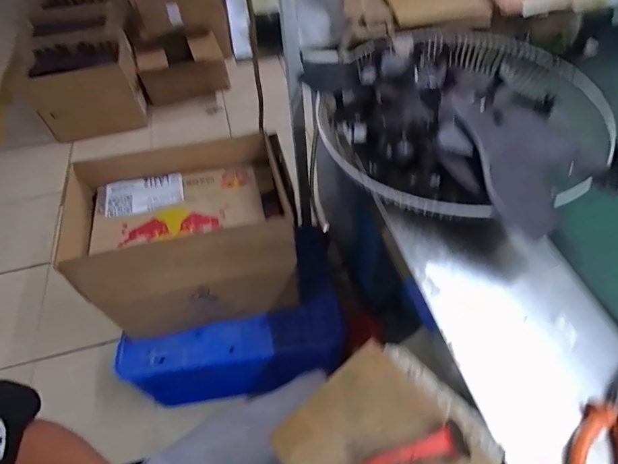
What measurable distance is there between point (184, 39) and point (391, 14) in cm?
157.9

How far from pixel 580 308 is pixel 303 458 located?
14.43 inches

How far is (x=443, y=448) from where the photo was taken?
0.340 m

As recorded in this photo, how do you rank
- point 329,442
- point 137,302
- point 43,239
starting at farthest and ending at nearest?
point 43,239 > point 137,302 > point 329,442

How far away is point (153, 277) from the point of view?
780 millimetres

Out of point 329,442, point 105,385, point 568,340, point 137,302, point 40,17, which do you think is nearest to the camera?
point 329,442

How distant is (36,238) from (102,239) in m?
0.985

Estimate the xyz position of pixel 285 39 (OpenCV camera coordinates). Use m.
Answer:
(-0.050, -0.404, 0.796)

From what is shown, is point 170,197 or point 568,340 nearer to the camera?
point 568,340

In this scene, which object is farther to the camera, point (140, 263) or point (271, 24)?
point (271, 24)

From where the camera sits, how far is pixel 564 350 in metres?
0.436

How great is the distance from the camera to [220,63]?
192.6 centimetres

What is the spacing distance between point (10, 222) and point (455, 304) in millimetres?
1810

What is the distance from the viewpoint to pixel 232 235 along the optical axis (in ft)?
2.467

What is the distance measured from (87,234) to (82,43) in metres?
1.725

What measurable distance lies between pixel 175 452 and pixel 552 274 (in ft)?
1.834

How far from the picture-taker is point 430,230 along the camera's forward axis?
545mm

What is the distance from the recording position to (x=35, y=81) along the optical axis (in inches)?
66.35

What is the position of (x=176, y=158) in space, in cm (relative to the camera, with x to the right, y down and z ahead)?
(-31.7, -17.6, 91.0)

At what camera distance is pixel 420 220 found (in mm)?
552

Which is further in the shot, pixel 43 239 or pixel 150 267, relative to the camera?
pixel 43 239

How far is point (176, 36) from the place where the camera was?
1981mm

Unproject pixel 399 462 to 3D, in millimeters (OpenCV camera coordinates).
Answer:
(80, 203, 334)
